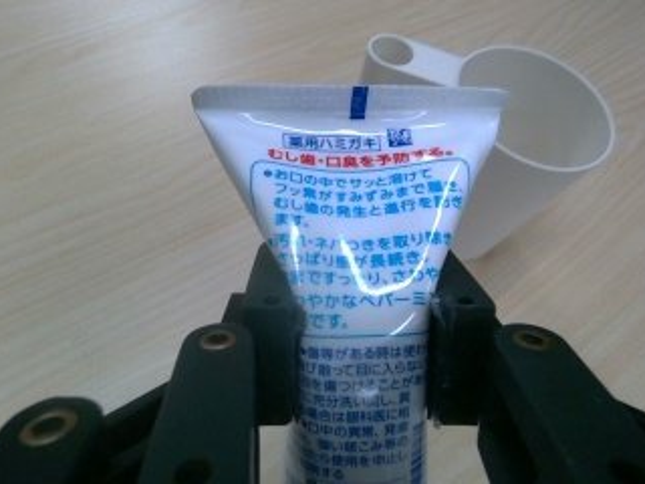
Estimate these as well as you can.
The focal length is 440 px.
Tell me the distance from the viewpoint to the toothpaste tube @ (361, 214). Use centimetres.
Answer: Approximately 8.4 cm.
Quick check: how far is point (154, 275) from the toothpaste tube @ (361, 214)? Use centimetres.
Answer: Approximately 17.6 cm.
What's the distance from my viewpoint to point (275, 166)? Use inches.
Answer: Approximately 3.4 in.
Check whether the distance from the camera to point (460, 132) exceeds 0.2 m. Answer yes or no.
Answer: No.
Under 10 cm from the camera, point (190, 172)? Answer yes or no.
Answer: No.
